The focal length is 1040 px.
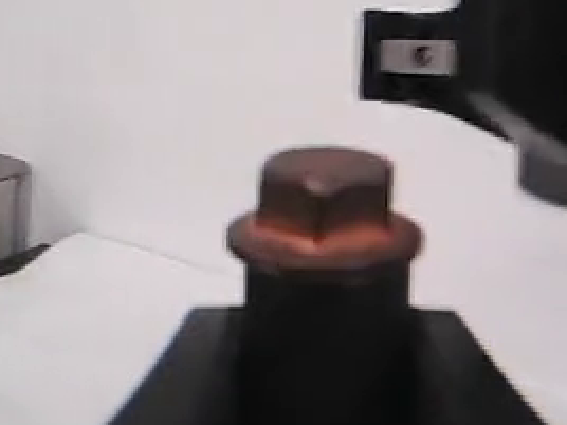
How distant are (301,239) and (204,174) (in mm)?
659

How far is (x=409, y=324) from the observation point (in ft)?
0.360

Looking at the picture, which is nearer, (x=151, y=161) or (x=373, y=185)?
(x=373, y=185)

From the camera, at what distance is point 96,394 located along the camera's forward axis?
641mm

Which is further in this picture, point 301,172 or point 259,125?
point 259,125

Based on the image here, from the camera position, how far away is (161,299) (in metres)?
0.765

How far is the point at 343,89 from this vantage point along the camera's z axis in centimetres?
69.0

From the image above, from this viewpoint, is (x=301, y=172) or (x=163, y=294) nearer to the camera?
(x=301, y=172)

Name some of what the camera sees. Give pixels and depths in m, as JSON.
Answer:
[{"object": "black sleeve", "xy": [318, 417], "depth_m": 0.103}, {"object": "copper bolt", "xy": [324, 223], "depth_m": 0.104}]

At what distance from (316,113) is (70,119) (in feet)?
0.670

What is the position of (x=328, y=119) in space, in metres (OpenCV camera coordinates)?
(0.031, -0.063, 0.703)

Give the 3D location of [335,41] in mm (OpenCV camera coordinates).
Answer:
(34, -113, 682)

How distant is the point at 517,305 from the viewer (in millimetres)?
679

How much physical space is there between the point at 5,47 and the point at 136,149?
134 mm

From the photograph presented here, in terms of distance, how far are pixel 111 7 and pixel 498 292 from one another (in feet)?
1.114

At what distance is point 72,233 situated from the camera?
836 mm

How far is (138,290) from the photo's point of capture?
776mm

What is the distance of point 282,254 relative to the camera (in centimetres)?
10.2
